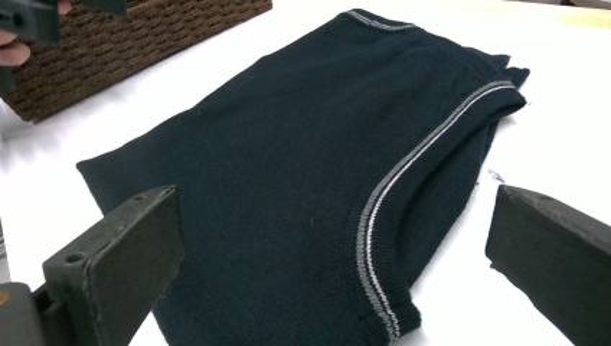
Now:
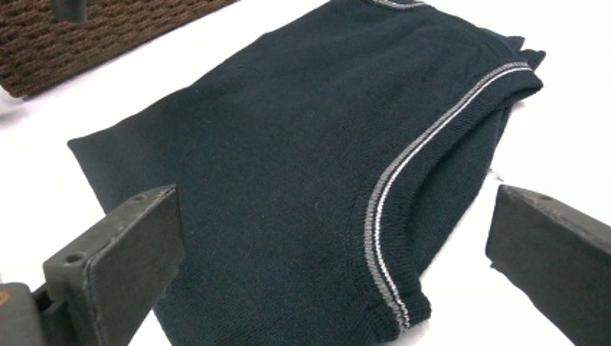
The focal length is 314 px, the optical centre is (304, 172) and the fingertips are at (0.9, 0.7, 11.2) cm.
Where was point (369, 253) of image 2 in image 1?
[361, 265]
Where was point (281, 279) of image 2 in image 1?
[278, 292]
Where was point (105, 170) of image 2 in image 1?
[112, 190]
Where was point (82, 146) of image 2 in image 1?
[90, 167]
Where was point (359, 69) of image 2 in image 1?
[352, 90]
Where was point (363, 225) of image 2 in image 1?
[356, 240]
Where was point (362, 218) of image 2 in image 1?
[354, 233]
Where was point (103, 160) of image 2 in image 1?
[109, 181]
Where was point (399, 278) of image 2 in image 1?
[389, 290]
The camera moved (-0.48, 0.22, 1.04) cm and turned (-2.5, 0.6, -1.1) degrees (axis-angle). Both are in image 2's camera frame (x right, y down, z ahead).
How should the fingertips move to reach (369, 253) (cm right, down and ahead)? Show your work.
In image 1: (361, 265)
Lens distortion: small
Corrected for the turn = (361, 265) rotated by (2.5, -0.6, 1.1) degrees = (355, 251)
Disparity in x = 355 - 369 = -14 px
Pixels from centre = 355 - 304 = 51 px
Depth = (focal length × move right - pixels from centre × move ahead) / disparity = (314 × (-0.48) - 51 × 1.04) / (-14) = (-150.72 - 53.04) / (-14) = -203.76 / (-14) = 14.6 cm
Right of the camera = (x - centre x) × depth / focal length = (369 - 304) × 14.6 / 314 = 3.0 cm
Down from the camera = (y - centre y) × depth / focal length = (253 - 172) × 14.6 / 314 = 3.8 cm
From the fingertips = (right, down, depth) - fingertips = (3.0, 3.8, 14.6) - (0.9, 0.7, 11.2) = (2.1, 3.1, 3.4) cm
Would the fingertips close on that exact spot? no
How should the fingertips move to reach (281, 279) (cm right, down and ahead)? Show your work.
In image 1: (278, 292)
Lens distortion: small
Corrected for the turn = (278, 292) rotated by (2.5, -0.6, 1.1) degrees = (273, 276)
Disparity in x = 273 - 281 = -8 px, too small to triangulate
Estimated depth ≈ 15.6 cm
Right of the camera = (x - centre x) × depth / focal length = (281 - 304) × 15.6 / 314 = -1.1 cm
Down from the camera = (y - centre y) × depth / focal length = (279 - 172) × 15.6 / 314 = 5.3 cm
From the fingertips = (right, down, depth) - fingertips = (-1.1, 5.3, 15.6) - (0.9, 0.7, 11.2) = (-2.0, 4.6, 4.4) cm
Would the fingertips close on that exact spot? no
